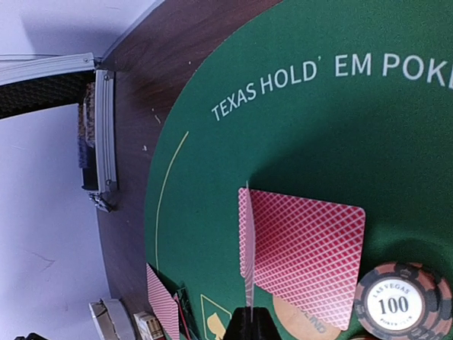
Question: Does aligning the hand with the flat card at (308, 256) involve moving right? Return a boolean.
Answer: True

Question: Give the depth of the flat card at (308, 256) relative to the camera. [centimeters]
Answer: 12.8

